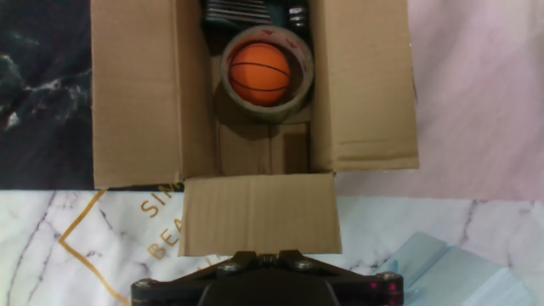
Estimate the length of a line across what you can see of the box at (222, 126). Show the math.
True size ~ 20.8 cm
Edge pixels: (94, 128), (415, 123)
Size in pixels = sqrt((415 - 94)**2 + (128 - 123)**2) = 321 px
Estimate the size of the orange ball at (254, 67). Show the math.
True size ~ 5.8 cm
Edge pixels: (239, 52), (282, 95)
Size in pixels = sqrt((282 - 239)**2 + (95 - 52)**2) = 61 px
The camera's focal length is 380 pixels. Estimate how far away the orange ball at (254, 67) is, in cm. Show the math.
Depth = focal length * true size / size in pixels = 380 * 5.8 / 61 = 36.1 cm
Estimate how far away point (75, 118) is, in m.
0.413
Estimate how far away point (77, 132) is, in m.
0.412
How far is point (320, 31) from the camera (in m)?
0.310
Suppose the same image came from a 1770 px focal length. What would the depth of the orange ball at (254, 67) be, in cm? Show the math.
Depth = focal length * true size / size in pixels = 1770 * 5.8 / 61 = 168.3 cm
